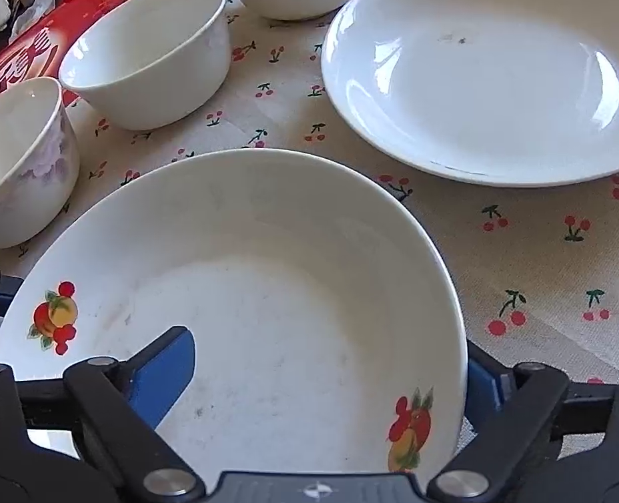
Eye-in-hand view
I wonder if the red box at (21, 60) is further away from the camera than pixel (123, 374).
yes
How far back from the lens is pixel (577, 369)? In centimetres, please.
14.6 cm
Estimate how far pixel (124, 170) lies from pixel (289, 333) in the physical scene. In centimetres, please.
15.8 cm
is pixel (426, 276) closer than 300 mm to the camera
yes
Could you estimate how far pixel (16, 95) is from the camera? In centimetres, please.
26.8 cm
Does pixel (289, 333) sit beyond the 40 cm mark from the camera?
no
